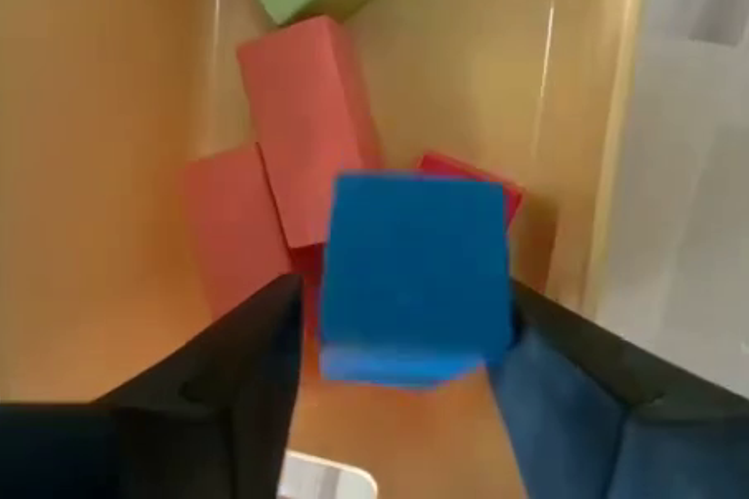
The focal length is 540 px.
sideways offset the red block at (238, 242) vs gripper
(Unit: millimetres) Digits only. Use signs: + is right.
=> -42
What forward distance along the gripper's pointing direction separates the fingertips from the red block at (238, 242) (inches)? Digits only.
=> 1.9
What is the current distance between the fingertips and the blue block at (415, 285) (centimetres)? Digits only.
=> 2.8
